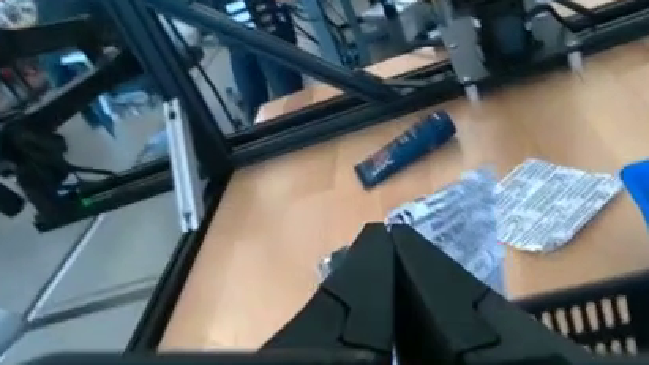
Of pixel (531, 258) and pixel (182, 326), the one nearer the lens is pixel (531, 258).
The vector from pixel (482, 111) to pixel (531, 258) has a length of 0.216 m.
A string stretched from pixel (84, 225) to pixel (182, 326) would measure 2.695 m.
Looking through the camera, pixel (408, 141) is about 0.474 m away.
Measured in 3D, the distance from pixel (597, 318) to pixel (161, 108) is 0.507 m.
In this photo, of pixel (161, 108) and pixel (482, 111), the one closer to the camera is pixel (482, 111).
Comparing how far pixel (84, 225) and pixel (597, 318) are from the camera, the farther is pixel (84, 225).
